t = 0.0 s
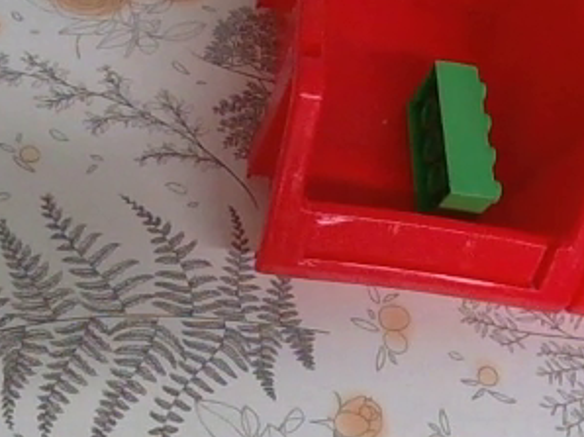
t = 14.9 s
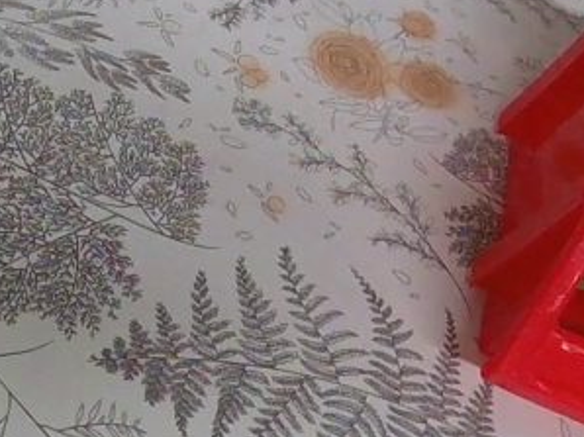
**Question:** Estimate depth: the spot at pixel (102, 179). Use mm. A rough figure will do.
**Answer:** 285

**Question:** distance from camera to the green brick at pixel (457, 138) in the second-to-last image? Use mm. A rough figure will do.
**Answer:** 311

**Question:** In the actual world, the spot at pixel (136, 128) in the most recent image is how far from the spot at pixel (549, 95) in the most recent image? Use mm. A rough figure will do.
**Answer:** 181

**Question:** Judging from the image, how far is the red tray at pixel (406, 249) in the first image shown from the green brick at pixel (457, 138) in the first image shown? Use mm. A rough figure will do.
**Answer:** 61

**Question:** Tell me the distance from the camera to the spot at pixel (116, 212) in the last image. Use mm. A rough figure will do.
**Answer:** 280

